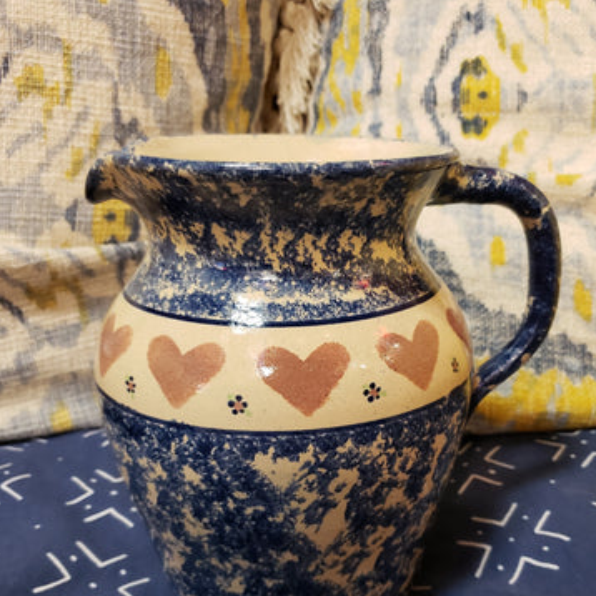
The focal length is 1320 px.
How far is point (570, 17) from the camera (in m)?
0.667
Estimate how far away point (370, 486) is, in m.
0.489
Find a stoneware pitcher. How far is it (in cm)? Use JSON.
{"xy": [297, 370], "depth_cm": 47.2}
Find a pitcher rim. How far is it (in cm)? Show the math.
Pixel: (287, 150)
Endpoints: (114, 153), (456, 153)
Size in the image = 456 - 114 = 342 px
Physical size ≈ 14.7 cm
Distance from the camera = focal length · physical size / size in the image = 1320 · 14.7 / 342 = 56.7 cm
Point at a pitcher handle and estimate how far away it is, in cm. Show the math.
Pixel: (536, 260)
Endpoints: (500, 170), (523, 363)
Size in the image = √((523 - 500)² + (363 - 170)²) = 194 px
Physical size ≈ 8.3 cm
Distance from the camera = focal length · physical size / size in the image = 1320 · 8.3 / 194 = 56.5 cm
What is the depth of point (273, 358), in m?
0.473
